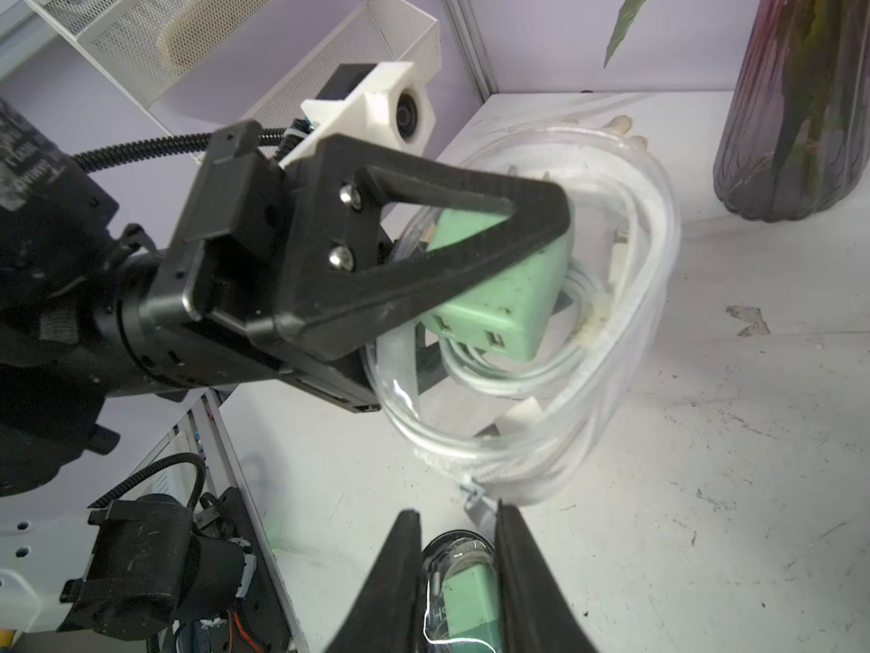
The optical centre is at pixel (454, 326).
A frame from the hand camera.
Give me the position of the vase, taking the gripper's closed fingertip point as the reference, in inches along the camera axes (x right, y down, z forward).
10.7, -6.7, 7.8
How would the fingertips need to move, in inches along the camera axes x right, y down, z forward, to reach the green charger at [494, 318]? Give x, y, z.
0.4, -2.0, 0.1
